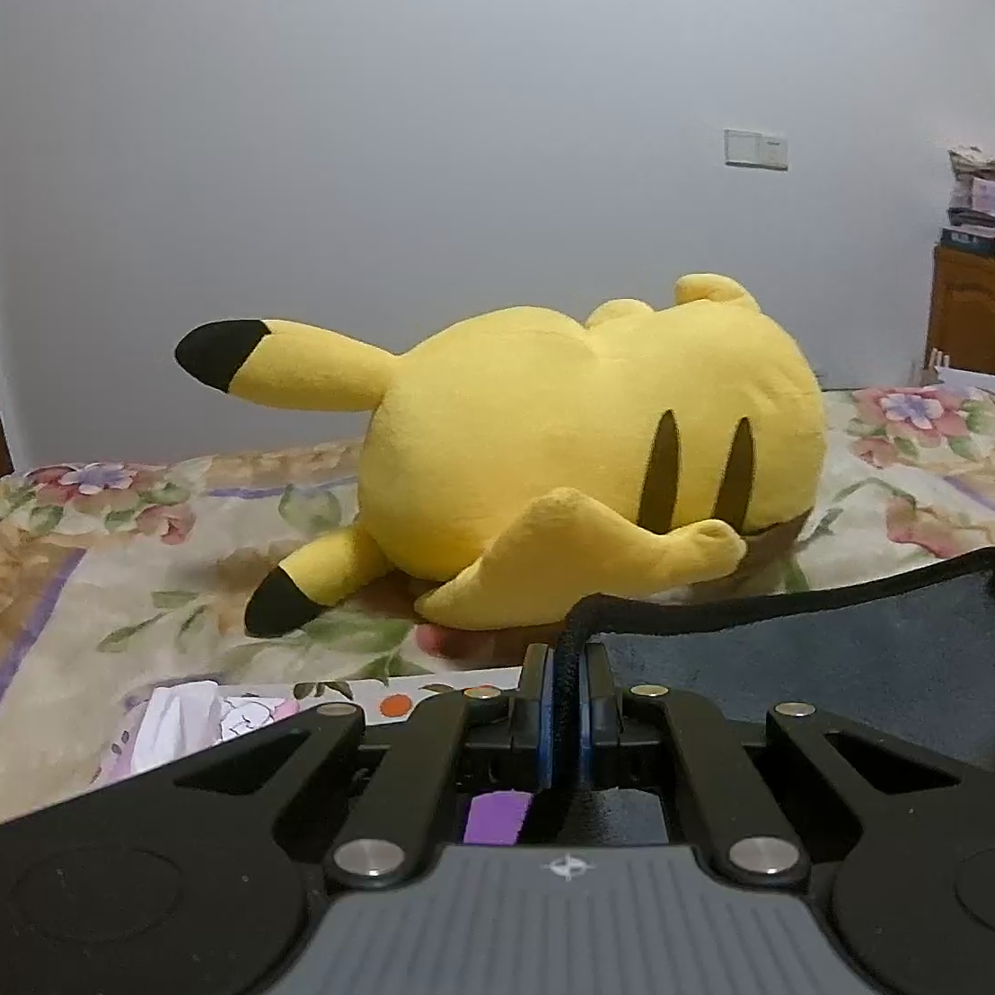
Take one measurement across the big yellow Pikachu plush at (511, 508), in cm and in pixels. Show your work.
Actual size ~ 23.6 cm
Opposite edges: (492, 312), (523, 625)
Apparent size = sqrt((523 - 492)**2 + (625 - 312)**2) = 315 px
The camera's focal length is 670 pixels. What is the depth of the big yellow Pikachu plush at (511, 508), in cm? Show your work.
Distance = focal length * actual size / apparent size = 670 * 23.6 / 315 = 50.2 cm
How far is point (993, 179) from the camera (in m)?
1.354
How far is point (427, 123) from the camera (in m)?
1.271
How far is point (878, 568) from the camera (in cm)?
57.2
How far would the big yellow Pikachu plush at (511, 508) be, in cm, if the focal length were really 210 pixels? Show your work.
Distance = focal length * actual size / apparent size = 210 * 23.6 / 315 = 15.7 cm
